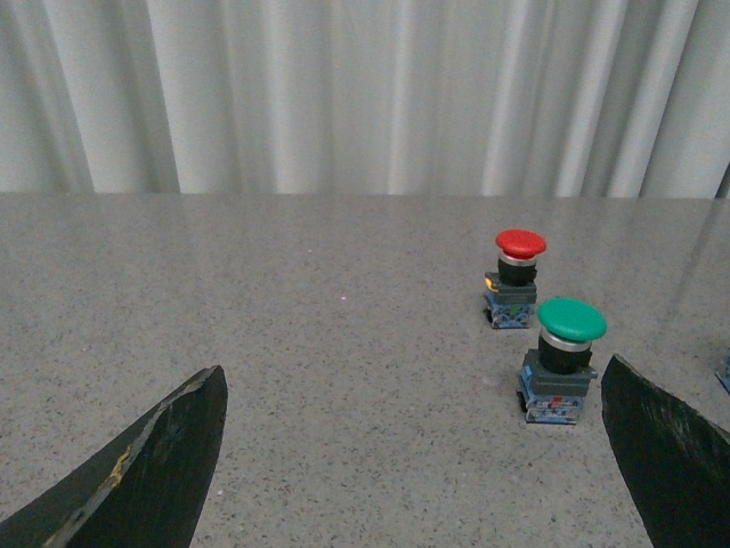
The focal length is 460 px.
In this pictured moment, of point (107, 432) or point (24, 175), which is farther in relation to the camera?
point (24, 175)

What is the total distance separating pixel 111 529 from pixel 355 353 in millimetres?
288

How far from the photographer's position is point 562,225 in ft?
1.913

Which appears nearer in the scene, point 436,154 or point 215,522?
point 215,522

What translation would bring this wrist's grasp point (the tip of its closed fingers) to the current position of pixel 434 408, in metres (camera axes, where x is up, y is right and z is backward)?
(-0.062, 0.036, -0.196)

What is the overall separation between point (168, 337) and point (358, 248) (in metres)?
0.227

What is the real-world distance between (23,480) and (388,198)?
20.86 inches

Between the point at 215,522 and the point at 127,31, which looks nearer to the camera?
the point at 215,522

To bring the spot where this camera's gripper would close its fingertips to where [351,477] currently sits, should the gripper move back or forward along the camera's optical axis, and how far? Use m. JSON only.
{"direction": "forward", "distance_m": 0.148}

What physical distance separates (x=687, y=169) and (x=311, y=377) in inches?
25.27

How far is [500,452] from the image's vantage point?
0.873 feet

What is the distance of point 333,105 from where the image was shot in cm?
63.2

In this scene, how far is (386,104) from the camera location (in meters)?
0.616

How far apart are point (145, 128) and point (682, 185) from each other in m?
0.791

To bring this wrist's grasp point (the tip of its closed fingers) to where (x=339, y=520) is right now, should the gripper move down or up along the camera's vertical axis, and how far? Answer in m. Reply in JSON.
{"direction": "down", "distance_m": 0.099}

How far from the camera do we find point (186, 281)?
0.442 metres

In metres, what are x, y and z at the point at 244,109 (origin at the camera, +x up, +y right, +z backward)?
(0.240, -0.168, -0.636)

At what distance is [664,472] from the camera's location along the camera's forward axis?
0.264 ft

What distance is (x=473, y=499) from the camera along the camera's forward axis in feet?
0.785

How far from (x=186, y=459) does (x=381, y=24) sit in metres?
0.613

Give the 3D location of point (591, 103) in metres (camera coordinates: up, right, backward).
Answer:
(0.237, 0.303, -0.604)

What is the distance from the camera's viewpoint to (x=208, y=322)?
1.252ft

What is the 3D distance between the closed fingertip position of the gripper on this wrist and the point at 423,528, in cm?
16.2

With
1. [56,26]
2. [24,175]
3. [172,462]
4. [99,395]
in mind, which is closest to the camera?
[172,462]

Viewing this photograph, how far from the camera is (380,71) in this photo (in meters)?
0.600

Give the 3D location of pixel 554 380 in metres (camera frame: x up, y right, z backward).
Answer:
(-0.059, 0.112, -0.267)

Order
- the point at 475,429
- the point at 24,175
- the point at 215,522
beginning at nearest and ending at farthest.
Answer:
the point at 215,522 < the point at 475,429 < the point at 24,175
